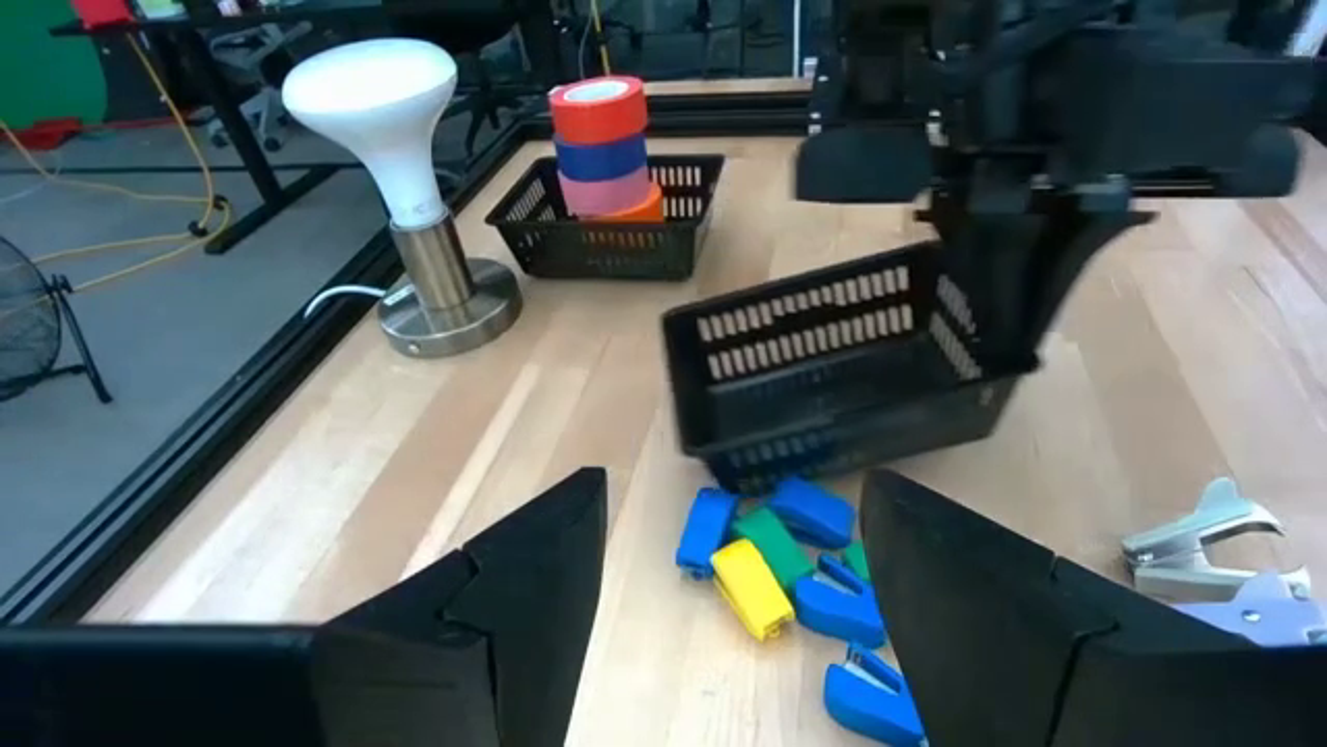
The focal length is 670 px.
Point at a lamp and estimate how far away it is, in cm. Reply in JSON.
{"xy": [365, 92], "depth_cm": 35.9}
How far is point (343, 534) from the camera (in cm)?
34.8
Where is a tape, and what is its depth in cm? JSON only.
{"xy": [596, 106], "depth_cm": 42.7}
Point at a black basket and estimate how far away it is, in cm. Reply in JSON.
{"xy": [565, 247], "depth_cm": 48.4}
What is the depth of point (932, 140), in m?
0.252
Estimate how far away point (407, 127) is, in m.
0.379
